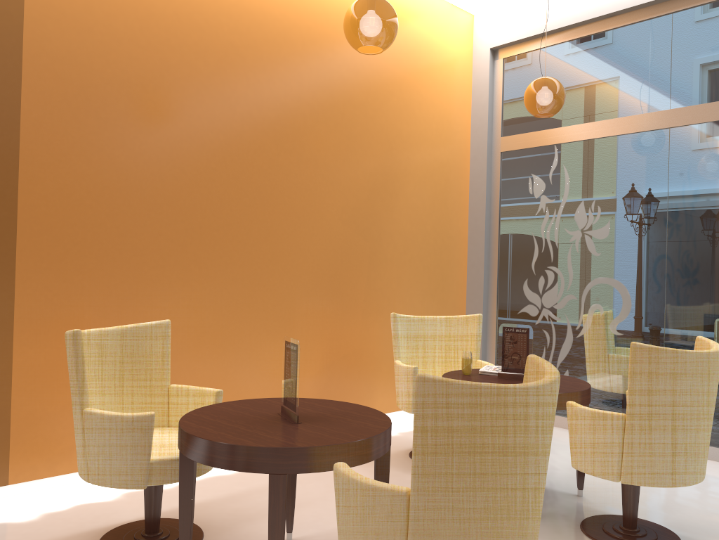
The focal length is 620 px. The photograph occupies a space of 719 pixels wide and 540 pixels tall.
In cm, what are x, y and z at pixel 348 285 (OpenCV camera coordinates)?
(-9, 12, 504)

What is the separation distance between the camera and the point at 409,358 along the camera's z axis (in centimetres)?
467

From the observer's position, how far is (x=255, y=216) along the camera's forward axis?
4423mm

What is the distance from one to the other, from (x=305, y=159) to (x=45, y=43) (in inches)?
74.0

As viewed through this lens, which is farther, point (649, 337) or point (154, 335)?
point (649, 337)

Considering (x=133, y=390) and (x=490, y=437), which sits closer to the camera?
(x=490, y=437)

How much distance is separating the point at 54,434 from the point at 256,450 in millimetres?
1936

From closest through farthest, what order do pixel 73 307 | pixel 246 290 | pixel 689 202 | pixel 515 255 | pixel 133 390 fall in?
pixel 133 390
pixel 73 307
pixel 246 290
pixel 689 202
pixel 515 255

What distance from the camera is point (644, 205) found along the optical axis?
498 cm

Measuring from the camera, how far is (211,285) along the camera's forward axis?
4.19 meters

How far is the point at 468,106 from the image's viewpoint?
6.11 meters

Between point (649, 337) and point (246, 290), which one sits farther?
point (649, 337)

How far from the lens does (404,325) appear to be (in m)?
4.67

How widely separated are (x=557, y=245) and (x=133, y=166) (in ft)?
11.8

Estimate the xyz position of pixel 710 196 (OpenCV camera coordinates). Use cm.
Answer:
(261, -55, 463)

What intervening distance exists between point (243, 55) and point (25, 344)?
2.35 m

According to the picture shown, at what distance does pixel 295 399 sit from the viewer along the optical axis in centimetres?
255

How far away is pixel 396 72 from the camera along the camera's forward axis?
5.40 meters

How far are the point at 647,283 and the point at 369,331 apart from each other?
7.41 feet

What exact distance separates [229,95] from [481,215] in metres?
2.79

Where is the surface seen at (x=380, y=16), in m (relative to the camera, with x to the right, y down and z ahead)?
(0.11, -1.31, 3.23)

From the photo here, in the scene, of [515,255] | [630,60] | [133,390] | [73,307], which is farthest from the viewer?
[515,255]

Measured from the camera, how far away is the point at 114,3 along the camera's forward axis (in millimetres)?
3713
